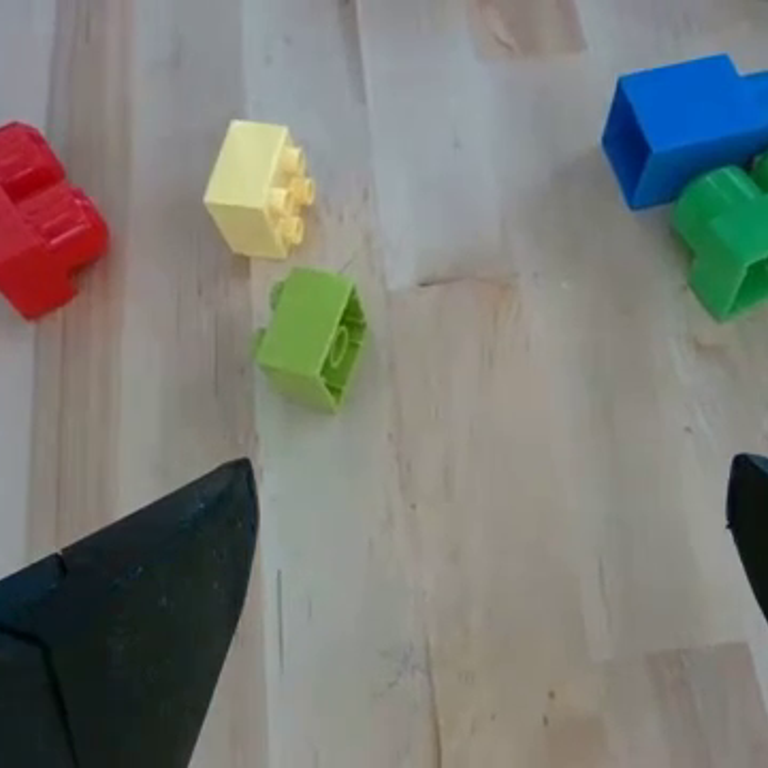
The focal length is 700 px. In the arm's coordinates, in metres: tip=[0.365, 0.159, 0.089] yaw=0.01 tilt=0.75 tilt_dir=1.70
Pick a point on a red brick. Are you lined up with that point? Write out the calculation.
Red brick: at (3, 214)
Spot straight below the gripper: (519, 572)
Gap right in the image ~ -0.154 m
Gap up in the image ~ 0.104 m
Image right, in the arm's axes = (cos(yaw), sin(yaw)) = (cos(0.01), sin(0.01)) = (1.000, 0.010)
Image up, in the arm's axes = (-sin(yaw), cos(yaw)) = (-0.010, 1.000)
Move = gap right * image right + gap up * image up = -0.154 * (1.000, 0.010) + 0.104 * (-0.010, 1.000) = (-0.155, 0.102) m
Target = tip + move = (0.365, 0.159) + (-0.155, 0.102) = (0.210, 0.261) m
Distance to move = sqrt((-0.155)**2 + 0.102**2) = 0.186 m
Lined up (within 0.02 m)? 0.186 >= 0.02, so no
